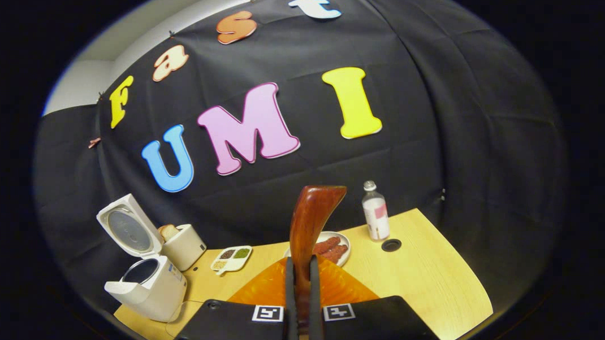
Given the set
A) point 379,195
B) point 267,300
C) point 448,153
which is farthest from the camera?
point 448,153

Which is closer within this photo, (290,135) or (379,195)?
(379,195)

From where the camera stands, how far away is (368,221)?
0.44 m

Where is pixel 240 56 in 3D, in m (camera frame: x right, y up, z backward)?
(-0.257, 0.542, -0.581)

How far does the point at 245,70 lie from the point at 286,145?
15.57 inches

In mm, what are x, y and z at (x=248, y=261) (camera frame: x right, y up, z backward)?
(-187, -358, -536)

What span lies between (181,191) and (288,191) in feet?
1.71

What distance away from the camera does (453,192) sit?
1.839 ft

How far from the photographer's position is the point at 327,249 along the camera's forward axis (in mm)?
467

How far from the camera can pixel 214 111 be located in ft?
2.08

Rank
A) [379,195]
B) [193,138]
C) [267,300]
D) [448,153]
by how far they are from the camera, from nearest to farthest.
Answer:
[267,300] < [379,195] < [448,153] < [193,138]

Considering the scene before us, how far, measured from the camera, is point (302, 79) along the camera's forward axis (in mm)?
595

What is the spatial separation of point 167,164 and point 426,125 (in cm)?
116.5

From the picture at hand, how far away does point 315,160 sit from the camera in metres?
0.65

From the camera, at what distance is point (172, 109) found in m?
0.64

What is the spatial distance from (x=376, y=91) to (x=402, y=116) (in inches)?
5.82

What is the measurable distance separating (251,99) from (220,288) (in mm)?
750

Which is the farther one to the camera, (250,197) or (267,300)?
(250,197)

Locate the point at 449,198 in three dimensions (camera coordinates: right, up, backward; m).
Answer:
(0.640, -0.132, -0.584)

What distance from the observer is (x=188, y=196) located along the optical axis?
71.9 centimetres

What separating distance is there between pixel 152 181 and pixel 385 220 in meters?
1.05

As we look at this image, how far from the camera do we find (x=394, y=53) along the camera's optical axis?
0.54 m

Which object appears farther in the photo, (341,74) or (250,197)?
(250,197)
